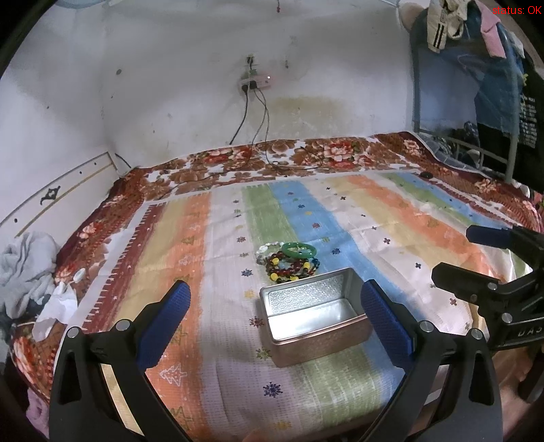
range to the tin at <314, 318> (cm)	29.6
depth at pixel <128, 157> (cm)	103.1
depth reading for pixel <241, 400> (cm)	18.4
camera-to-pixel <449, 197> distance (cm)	62.8
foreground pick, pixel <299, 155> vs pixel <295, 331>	pixel <295, 331>
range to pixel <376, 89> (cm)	106.1
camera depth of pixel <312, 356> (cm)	22.8
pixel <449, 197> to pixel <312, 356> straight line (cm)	82.7
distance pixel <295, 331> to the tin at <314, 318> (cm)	3.8
